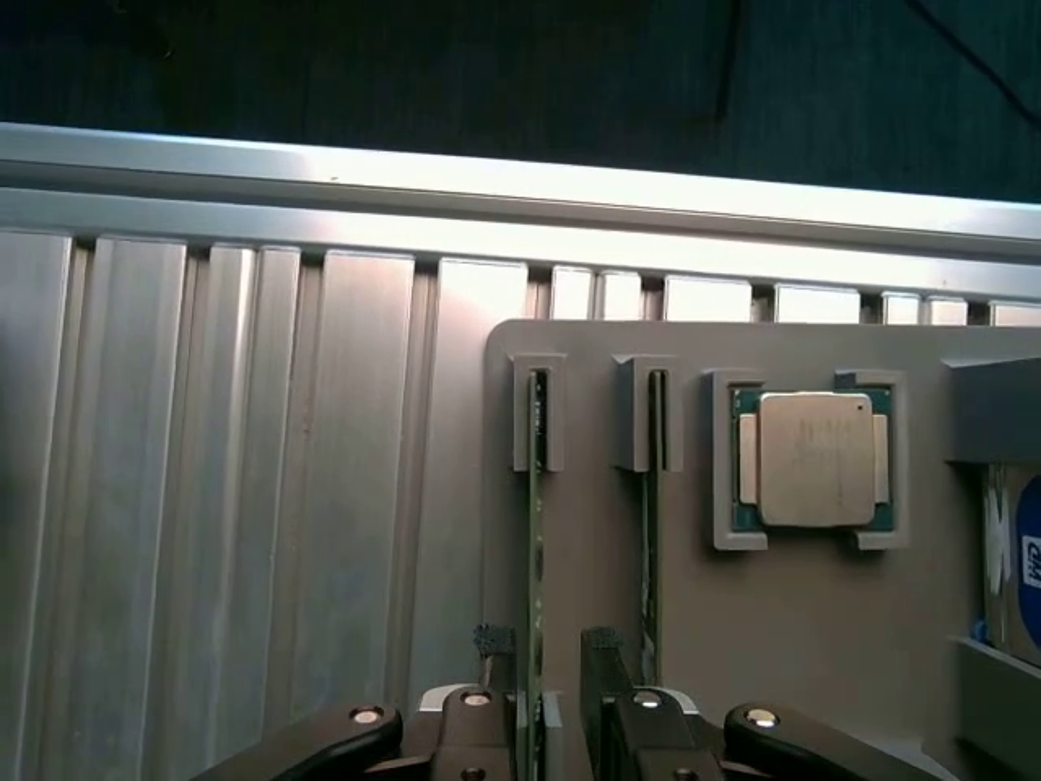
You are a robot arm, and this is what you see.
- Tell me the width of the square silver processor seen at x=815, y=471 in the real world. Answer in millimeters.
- 38 millimeters.
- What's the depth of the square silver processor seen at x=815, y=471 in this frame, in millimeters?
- 203 millimeters.
